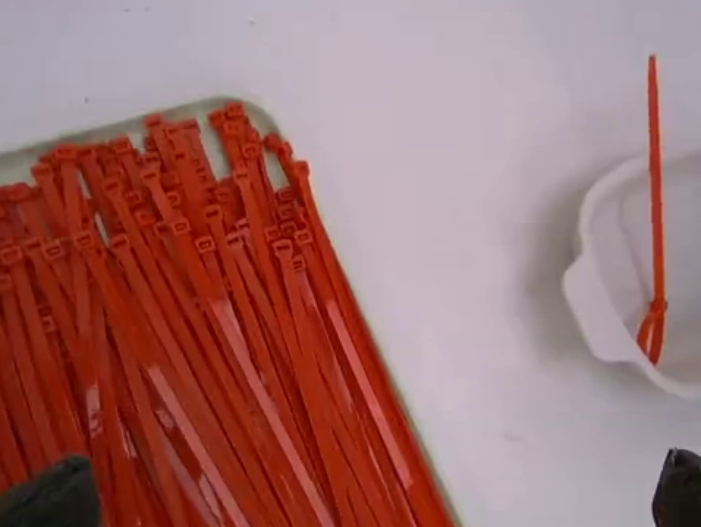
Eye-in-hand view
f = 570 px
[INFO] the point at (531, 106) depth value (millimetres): 389
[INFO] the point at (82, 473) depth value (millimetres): 91
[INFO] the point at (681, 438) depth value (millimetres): 346
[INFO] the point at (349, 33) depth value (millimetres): 371
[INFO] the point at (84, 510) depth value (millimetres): 91
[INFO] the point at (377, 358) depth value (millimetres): 303
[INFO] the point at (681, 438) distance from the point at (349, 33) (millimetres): 332
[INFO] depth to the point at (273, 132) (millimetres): 328
